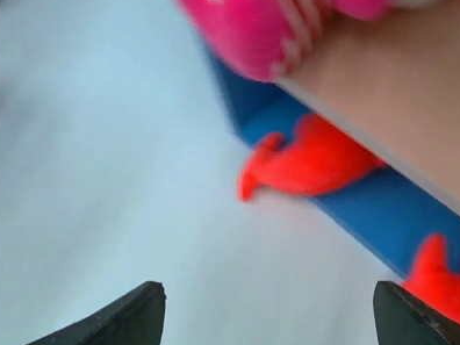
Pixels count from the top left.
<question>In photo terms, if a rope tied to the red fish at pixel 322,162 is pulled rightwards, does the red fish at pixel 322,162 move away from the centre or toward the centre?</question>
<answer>Away from the centre.</answer>
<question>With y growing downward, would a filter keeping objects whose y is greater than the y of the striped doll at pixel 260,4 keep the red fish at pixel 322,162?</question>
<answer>Yes.</answer>
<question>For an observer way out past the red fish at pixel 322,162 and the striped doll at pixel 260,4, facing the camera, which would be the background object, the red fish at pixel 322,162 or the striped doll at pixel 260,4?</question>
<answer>The striped doll.</answer>
